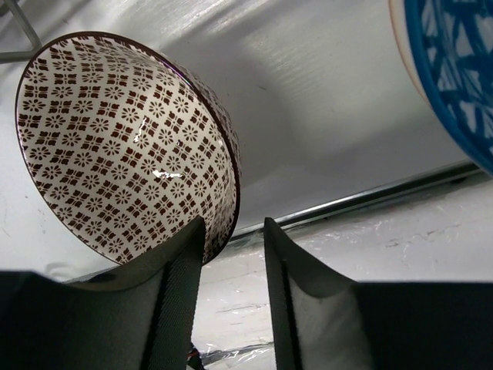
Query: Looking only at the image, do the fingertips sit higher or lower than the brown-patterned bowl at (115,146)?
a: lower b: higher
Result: a: lower
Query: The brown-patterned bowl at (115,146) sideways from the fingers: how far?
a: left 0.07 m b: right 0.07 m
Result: a: left 0.07 m
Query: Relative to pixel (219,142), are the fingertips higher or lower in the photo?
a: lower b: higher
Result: a: lower
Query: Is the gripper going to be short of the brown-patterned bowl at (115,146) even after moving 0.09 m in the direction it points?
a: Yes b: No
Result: b: No
